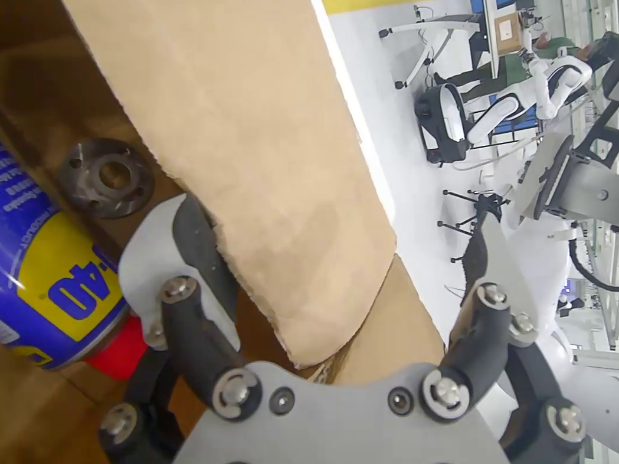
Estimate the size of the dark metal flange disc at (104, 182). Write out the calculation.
Real size ≈ 5.3 cm
Opposite edges: (85, 210), (130, 146)
Apparent size = √((130 − 85)² + (210 − 146)²) = 78 px
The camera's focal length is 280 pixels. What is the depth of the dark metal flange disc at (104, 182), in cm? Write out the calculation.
Depth = focal length × real size ÷ apparent size = 280 × 5.3 ÷ 78 = 19.0 cm
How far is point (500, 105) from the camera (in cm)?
238.0
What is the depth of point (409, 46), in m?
2.63
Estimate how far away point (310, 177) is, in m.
0.15
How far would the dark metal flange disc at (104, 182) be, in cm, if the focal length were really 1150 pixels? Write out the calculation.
Depth = focal length × real size ÷ apparent size = 1150 × 5.3 ÷ 78 = 78.1 cm
